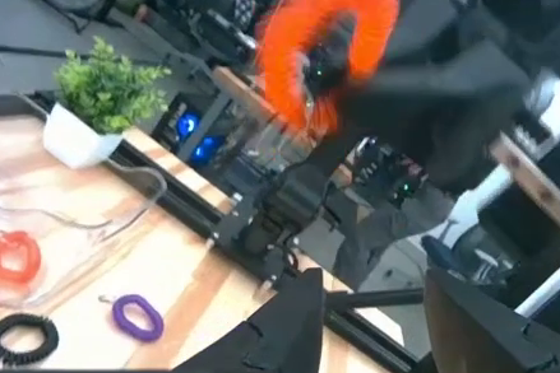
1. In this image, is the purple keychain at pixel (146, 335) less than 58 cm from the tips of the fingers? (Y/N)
Y
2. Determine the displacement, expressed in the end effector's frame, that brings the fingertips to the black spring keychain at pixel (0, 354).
left 26.9 cm, down 14.9 cm, forward 15.9 cm
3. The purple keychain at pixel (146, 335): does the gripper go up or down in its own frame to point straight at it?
down
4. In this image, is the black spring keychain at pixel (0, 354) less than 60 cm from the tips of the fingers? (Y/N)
Y
